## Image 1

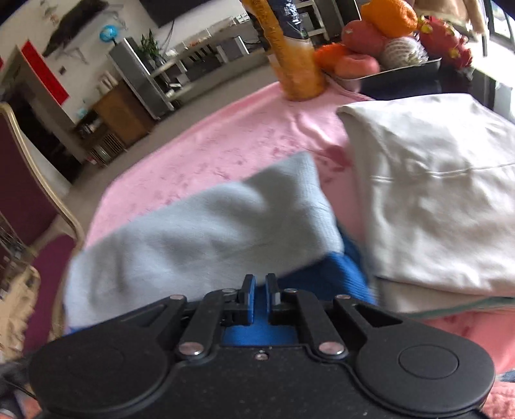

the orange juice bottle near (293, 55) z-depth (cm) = 35.7
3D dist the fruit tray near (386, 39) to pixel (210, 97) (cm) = 190.6
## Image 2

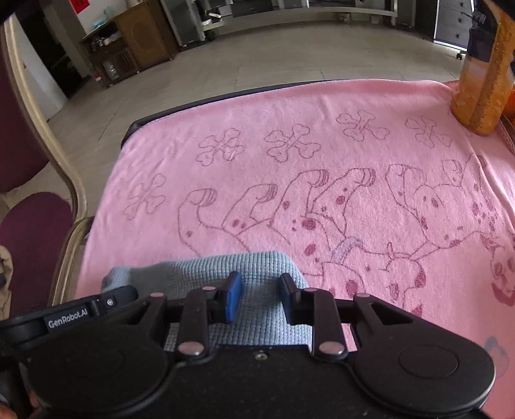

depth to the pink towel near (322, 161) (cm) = 25.7
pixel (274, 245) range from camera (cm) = 22.2
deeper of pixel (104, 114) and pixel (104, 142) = pixel (104, 114)
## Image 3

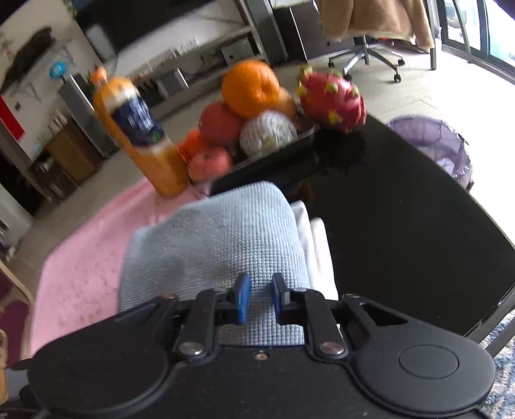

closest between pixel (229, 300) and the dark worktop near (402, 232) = pixel (229, 300)
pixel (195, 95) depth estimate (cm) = 198.4
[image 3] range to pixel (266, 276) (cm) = 14.0
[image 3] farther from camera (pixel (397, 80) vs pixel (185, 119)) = pixel (185, 119)
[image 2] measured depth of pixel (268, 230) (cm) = 23.0
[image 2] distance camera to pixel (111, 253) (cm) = 25.7
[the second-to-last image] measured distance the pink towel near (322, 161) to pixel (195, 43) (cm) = 205.0
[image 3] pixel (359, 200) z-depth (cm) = 30.0
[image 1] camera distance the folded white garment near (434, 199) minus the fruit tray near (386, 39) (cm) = -17.0
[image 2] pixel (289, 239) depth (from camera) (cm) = 22.2
